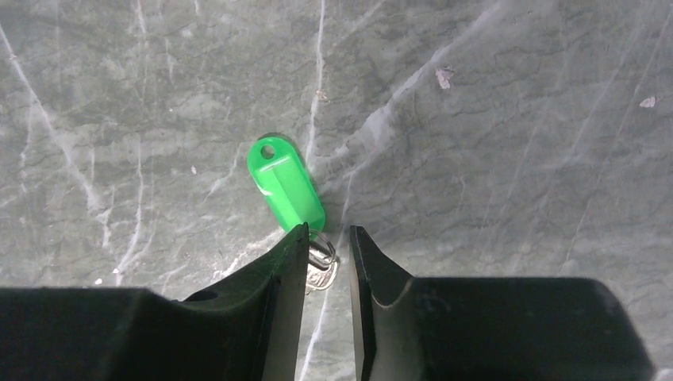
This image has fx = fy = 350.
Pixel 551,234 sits 147 mm from the camera.
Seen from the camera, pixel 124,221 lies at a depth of 168 mm.
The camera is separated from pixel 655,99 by 128 mm.
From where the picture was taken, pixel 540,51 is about 128 mm away.
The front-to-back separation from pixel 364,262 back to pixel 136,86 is 52 mm.
